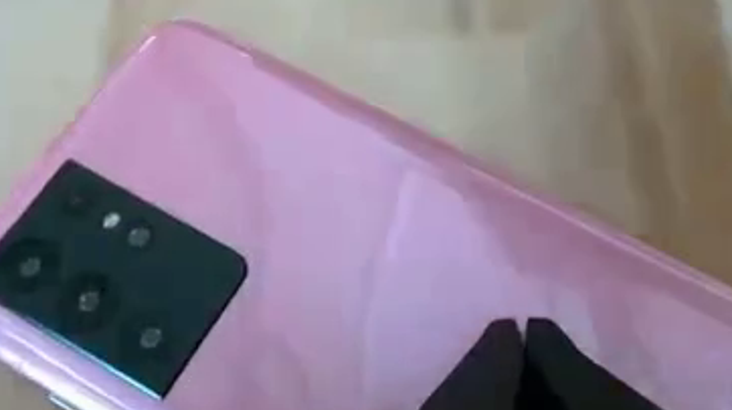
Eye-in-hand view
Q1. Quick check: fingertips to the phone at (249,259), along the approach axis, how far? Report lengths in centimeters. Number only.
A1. 1

